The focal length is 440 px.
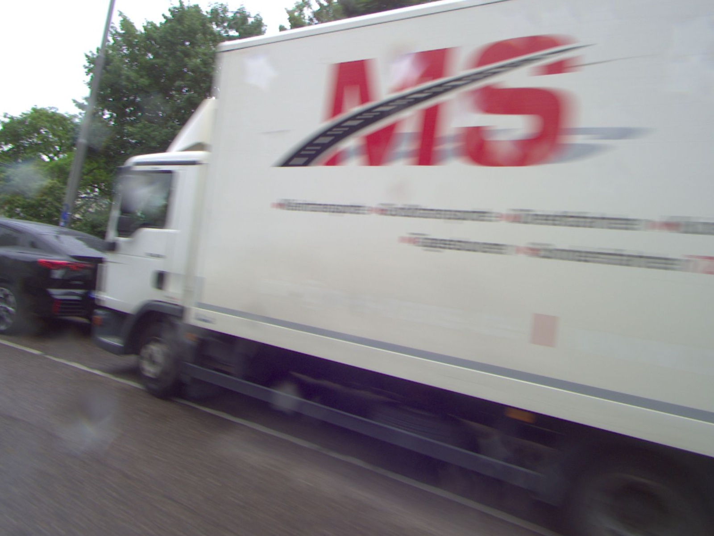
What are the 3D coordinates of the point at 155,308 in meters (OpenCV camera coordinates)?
(-2.02, 0.39, 4.39)

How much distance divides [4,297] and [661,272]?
7.64 metres

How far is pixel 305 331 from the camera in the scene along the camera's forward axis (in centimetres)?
334

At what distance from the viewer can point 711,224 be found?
7.46ft

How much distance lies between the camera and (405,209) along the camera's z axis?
306 centimetres

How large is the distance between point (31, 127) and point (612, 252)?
1491 inches

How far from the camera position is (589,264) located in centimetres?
251

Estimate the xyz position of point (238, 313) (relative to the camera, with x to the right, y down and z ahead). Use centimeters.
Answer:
(-100, 37, 369)

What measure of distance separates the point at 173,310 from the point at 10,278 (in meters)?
3.43

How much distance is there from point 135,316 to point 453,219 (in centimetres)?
351

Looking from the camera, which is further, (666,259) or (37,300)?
(37,300)

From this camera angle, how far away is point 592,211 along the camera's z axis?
2549 mm

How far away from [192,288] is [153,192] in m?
1.01

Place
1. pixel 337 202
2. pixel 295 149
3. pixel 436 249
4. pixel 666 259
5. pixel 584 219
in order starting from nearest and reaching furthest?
pixel 666 259 → pixel 584 219 → pixel 436 249 → pixel 337 202 → pixel 295 149

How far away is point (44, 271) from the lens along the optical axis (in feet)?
19.6

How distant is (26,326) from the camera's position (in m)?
6.15

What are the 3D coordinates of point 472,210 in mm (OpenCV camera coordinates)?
(743, -357, 2865)

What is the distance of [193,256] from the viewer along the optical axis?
433 centimetres

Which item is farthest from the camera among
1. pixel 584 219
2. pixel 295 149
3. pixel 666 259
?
pixel 295 149

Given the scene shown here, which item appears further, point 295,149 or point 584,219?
point 295,149

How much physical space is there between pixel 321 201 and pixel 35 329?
595 centimetres

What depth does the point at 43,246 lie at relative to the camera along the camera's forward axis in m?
6.28

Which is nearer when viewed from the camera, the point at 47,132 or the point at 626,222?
the point at 626,222
